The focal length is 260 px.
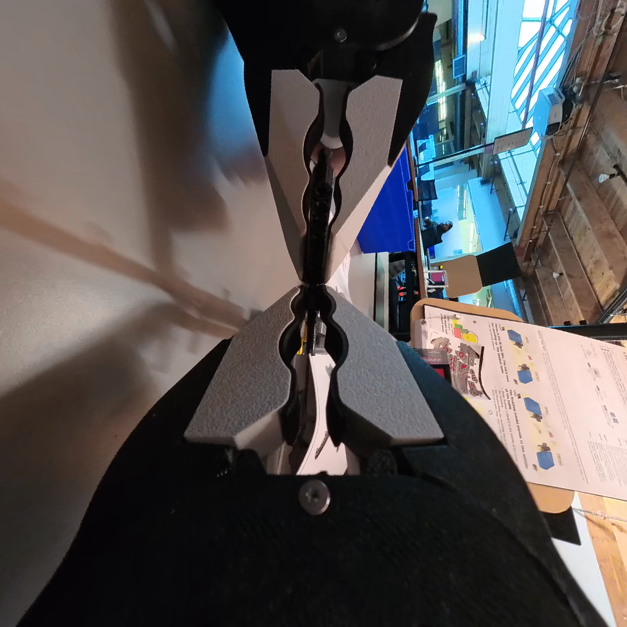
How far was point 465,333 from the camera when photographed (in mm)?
506

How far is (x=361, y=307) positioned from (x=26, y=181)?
45.8cm

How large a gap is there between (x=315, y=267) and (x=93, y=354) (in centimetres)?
10.4

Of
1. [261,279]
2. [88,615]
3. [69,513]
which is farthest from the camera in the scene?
[261,279]

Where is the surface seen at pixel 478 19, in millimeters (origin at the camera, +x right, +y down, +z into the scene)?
(2796, -4986, 4456)

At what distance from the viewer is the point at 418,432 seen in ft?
0.213

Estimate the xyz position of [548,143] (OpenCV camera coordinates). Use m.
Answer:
(4.093, -2.971, 4.589)

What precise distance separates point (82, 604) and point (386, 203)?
0.490 m

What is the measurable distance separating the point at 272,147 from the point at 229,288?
95 millimetres

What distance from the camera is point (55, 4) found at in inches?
4.30

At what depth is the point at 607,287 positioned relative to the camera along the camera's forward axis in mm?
4238

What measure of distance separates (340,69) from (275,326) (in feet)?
0.460

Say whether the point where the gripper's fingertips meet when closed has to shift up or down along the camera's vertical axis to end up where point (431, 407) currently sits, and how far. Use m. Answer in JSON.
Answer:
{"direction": "down", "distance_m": 0.040}

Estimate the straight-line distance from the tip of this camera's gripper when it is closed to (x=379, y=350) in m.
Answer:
0.072

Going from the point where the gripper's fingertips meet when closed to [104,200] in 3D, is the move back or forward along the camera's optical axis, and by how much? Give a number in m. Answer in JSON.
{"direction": "back", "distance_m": 0.033}

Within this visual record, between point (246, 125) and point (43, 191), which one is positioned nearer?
point (43, 191)

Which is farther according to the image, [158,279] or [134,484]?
[158,279]

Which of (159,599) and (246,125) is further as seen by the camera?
(246,125)

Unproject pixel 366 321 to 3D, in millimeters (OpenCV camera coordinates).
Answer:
(21, 3, 104)

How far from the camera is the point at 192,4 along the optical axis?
17.9 cm

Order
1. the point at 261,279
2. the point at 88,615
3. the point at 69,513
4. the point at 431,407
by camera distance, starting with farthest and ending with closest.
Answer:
1. the point at 261,279
2. the point at 69,513
3. the point at 431,407
4. the point at 88,615

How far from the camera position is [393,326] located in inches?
99.48

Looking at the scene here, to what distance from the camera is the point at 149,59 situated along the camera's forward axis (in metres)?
0.146

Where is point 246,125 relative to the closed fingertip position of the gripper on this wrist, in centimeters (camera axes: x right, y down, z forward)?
(-5.7, -14.6, 7.1)

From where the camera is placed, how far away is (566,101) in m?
3.951

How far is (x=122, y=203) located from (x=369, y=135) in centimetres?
12.4

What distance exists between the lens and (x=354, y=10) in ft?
0.406
